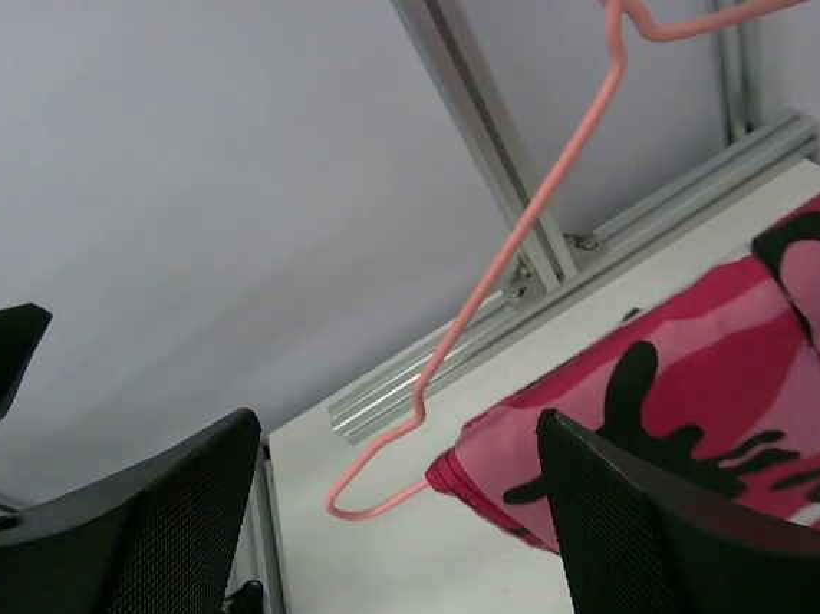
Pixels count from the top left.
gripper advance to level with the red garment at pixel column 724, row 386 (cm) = 4.8
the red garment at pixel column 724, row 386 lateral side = right
